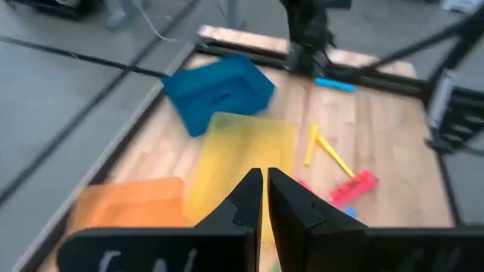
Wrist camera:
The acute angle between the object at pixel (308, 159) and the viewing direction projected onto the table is 16 degrees.
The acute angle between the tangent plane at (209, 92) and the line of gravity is 90 degrees.
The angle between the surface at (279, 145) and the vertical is 89 degrees.
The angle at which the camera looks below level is 52 degrees.
